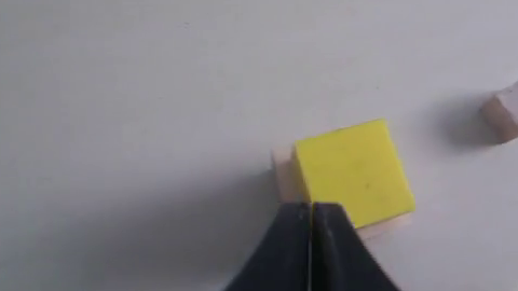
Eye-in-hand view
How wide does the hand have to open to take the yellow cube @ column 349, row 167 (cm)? 6.1 cm
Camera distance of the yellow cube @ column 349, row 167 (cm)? 32.1 cm
